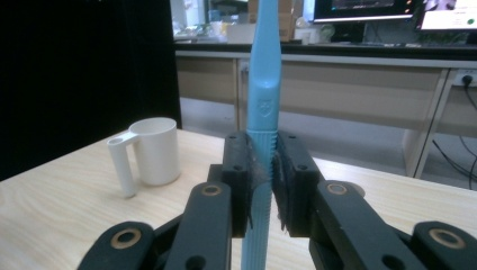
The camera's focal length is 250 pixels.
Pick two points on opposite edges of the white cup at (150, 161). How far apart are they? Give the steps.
Real span ≈ 11.3 cm
Opposite edges: (137, 122), (159, 186)
Span in the image = √((159 - 137)² + (186 - 122)²) = 68 px
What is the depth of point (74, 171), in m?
0.45
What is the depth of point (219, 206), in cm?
6.2
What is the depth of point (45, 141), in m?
1.06
